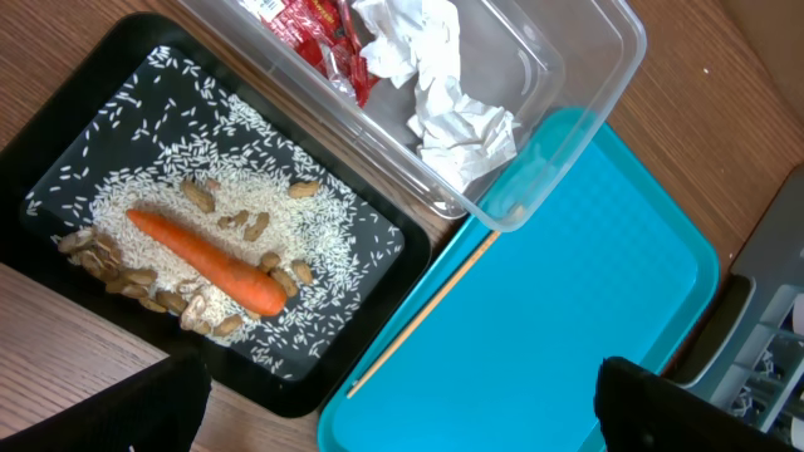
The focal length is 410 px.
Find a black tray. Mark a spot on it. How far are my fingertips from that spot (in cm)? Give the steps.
Where the fingertips would meet: at (399, 371), depth ≈ 9.5 cm
Black tray: at (143, 32), depth ≈ 28.1 cm
Forward = object depth - fingertip depth = 28.1 - 9.5 = 18.6 cm
Right of the fingertips ≈ -18.0 cm
Down from the fingertips ≈ -17.0 cm
Distance = sqrt(forward^2 + right^2 + down^2) = sqrt(18.6^2 + (-18.0)^2 + (-17.0)^2) = 31.0 cm
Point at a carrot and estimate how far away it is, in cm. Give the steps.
Position in the image: (246, 284)
Edge pixels: (133, 209), (281, 308)
Span in pixels = sqrt((281 - 133)^2 + (308 - 209)^2) = 178 px
True span ≈ 12.9 cm
Depth = focal length * true span / span in pixels = 410 * 12.9 / 178 = 29.7 cm
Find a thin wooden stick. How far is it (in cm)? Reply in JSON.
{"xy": [490, 240], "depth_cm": 38.9}
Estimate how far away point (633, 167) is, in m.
0.416
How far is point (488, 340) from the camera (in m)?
0.406
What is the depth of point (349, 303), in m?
0.360
